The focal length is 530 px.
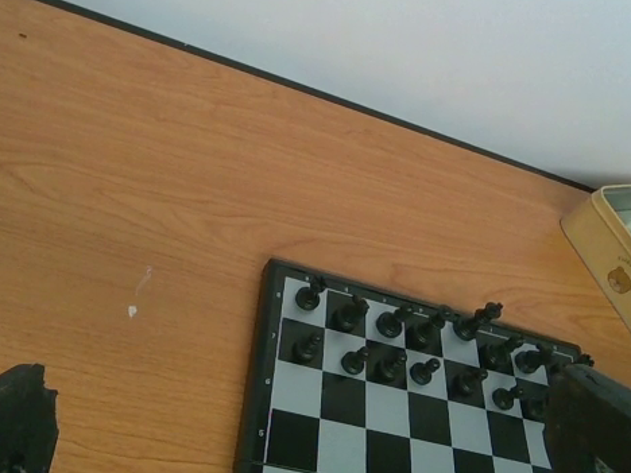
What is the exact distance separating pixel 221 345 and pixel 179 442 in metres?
0.07

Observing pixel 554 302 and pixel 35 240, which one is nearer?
pixel 35 240

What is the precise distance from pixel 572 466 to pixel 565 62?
53.9 cm

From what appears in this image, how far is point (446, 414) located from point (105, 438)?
221 mm

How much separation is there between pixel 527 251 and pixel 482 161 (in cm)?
11.9

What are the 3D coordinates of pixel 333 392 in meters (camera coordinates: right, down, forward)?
(0.011, 0.101, 0.348)

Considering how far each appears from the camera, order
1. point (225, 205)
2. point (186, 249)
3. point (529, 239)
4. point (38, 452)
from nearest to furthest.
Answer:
1. point (38, 452)
2. point (186, 249)
3. point (225, 205)
4. point (529, 239)

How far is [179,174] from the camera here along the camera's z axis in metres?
0.42

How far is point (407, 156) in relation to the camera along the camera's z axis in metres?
0.55

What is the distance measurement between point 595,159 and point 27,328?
62.9 cm

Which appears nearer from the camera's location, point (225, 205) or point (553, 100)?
point (225, 205)

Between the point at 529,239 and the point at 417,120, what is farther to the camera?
the point at 417,120

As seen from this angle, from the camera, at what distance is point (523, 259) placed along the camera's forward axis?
0.53 metres

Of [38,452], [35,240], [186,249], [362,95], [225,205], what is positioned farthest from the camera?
[362,95]

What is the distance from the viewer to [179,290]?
0.36 meters

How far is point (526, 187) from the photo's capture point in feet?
1.97

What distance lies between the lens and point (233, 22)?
0.52 metres

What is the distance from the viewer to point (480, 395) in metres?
0.39

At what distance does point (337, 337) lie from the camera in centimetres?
37.3

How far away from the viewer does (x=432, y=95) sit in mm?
581

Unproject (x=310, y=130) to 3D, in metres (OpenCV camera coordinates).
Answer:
(-0.005, -0.105, 0.514)

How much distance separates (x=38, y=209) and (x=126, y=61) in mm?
185

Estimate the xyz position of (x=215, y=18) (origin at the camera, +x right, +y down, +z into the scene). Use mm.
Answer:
(-102, -221, 517)
